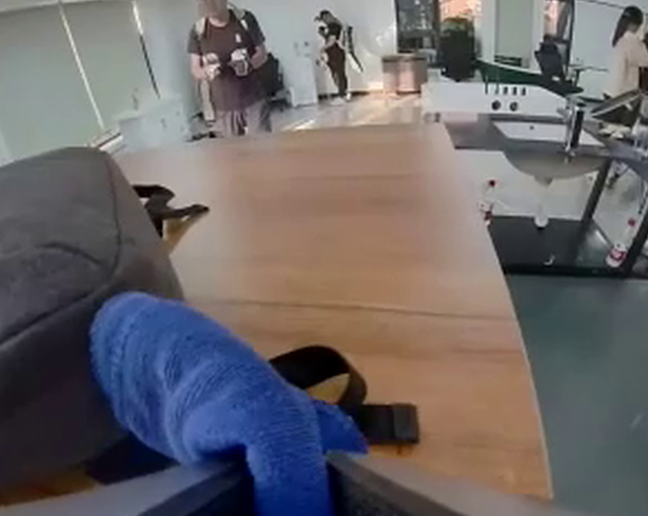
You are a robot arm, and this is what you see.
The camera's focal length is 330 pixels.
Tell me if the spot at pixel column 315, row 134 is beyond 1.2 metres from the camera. no
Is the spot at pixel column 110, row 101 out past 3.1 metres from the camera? yes
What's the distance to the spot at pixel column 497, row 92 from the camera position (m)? 3.11
